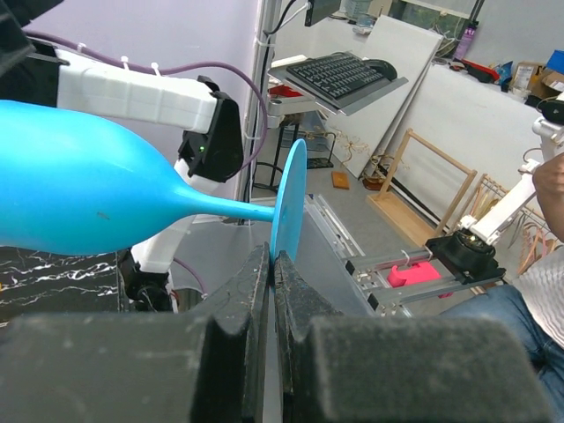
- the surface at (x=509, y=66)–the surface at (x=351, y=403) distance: 276.9cm
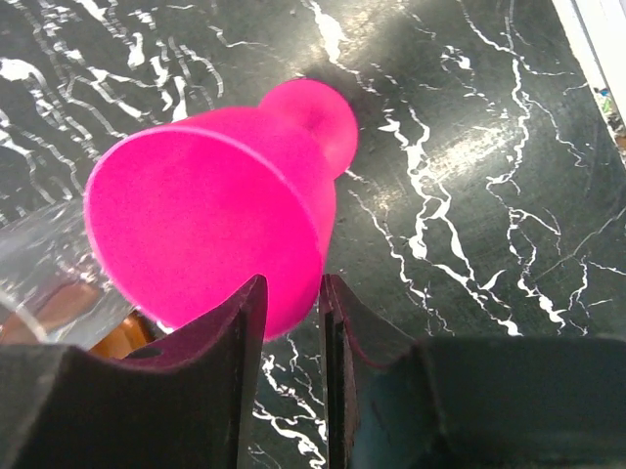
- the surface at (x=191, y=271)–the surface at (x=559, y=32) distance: 24.3cm
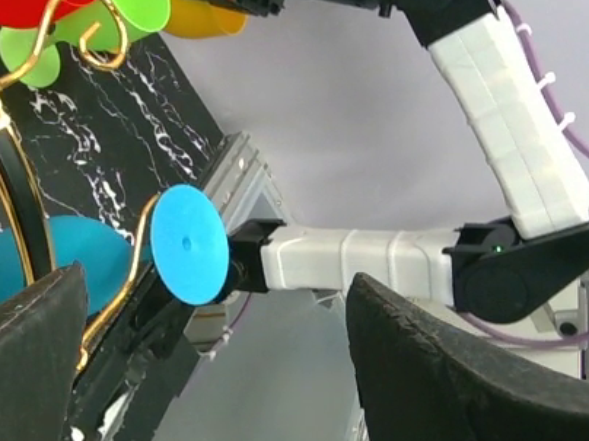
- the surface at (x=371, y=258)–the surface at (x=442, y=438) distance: 48.5cm
